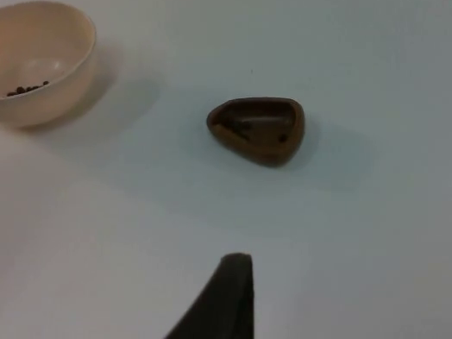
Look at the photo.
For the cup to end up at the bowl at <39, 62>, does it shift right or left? left
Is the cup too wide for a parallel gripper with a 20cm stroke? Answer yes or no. no
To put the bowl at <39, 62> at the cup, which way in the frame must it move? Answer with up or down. down
